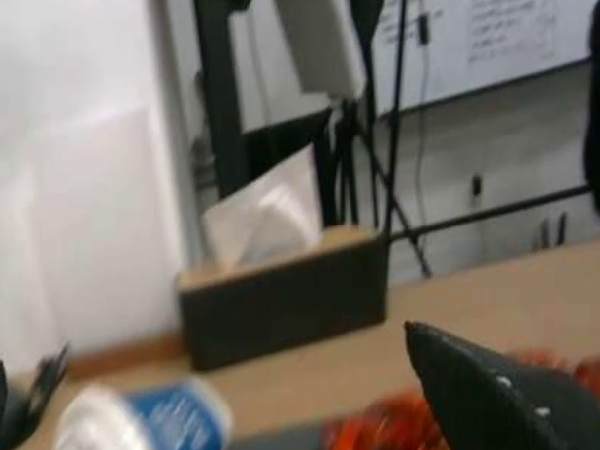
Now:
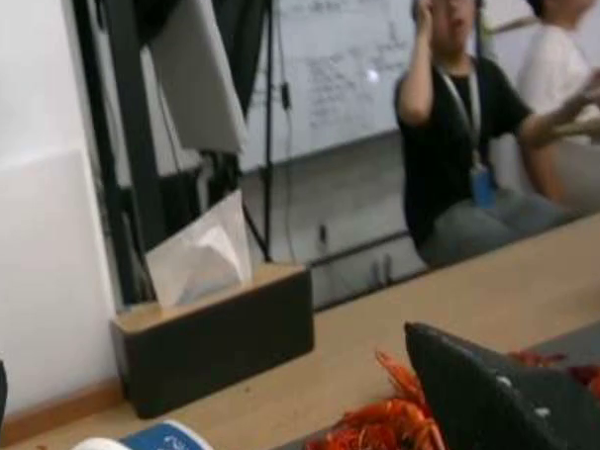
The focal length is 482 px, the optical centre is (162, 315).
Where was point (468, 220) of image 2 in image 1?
out of view
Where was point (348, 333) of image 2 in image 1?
[429, 310]
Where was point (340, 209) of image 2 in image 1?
[504, 156]
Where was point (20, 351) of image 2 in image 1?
[93, 295]
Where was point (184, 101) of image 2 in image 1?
[302, 40]
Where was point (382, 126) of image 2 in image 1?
[569, 55]
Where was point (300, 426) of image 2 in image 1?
[340, 404]
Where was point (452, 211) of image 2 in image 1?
out of view
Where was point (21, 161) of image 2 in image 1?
[97, 118]
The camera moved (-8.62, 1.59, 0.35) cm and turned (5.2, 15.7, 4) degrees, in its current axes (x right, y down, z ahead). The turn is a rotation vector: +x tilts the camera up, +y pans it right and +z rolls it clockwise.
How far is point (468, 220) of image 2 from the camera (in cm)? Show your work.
Same point in image 1: out of view, so can't triangulate
Estimated depth: about 177.2 cm
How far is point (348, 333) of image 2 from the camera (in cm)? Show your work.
Same point in image 1: (429, 310)
Lens distortion: small
Without the rotation = (429, 310) rotated by (-5.2, -15.7, -4) degrees = (277, 340)
Shift in x = 277 - 348 = -71 px
Pixels from centre = 277 - 162 = 115 px
Depth = (focal length * move right - pixels from centre * move ahead) / shift = (482 * (-8.62) - 115 * 0.35) / (-71) = (-4154.84 - 40.25) / (-71) = -4195.09 / (-71) = 59.1 cm
